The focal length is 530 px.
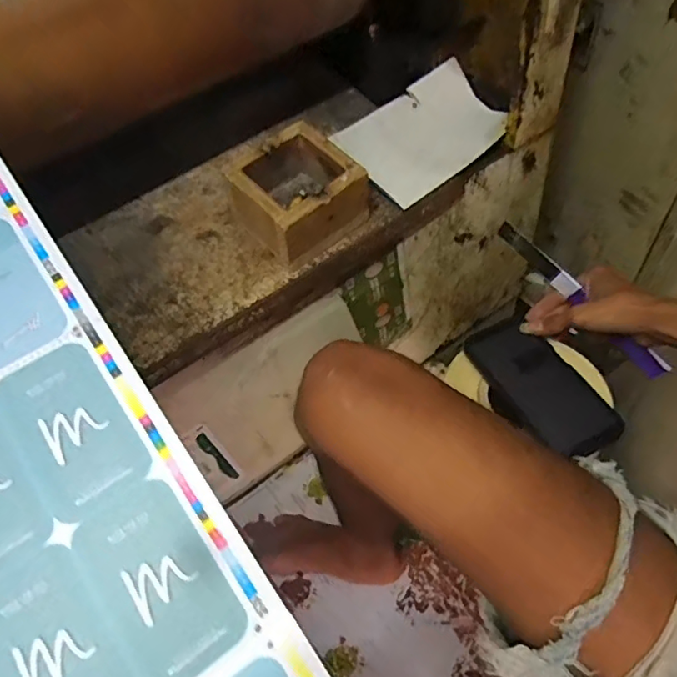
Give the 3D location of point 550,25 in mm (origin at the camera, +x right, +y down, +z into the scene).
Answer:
(236, -348, 585)

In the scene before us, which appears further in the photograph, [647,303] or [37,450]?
[647,303]

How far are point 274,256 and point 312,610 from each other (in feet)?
1.553

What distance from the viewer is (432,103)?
0.724 metres

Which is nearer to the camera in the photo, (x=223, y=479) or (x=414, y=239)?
(x=414, y=239)

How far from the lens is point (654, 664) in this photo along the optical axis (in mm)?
310

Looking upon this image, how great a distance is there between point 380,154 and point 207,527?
1.700 ft

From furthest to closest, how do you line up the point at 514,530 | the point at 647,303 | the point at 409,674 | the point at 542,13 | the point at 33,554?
the point at 409,674 → the point at 542,13 → the point at 647,303 → the point at 514,530 → the point at 33,554

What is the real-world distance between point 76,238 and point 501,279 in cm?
65.3

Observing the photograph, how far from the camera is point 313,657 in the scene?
259mm

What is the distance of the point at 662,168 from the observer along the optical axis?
2.574 ft

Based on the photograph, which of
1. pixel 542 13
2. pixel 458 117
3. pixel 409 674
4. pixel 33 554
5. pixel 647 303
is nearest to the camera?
pixel 33 554

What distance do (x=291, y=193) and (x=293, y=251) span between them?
0.112 meters

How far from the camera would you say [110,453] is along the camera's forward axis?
28.7 centimetres

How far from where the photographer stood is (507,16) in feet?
2.212

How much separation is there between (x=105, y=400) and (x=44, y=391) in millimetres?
35

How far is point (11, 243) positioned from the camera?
325 mm

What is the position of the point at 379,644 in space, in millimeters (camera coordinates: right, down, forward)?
(53, 395, 678)

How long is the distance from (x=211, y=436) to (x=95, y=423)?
16.94 inches

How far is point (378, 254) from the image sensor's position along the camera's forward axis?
66.0cm

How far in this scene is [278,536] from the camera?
772 millimetres

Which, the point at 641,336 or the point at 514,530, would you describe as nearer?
the point at 514,530

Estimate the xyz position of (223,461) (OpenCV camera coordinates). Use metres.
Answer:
(-0.167, 0.179, 0.766)
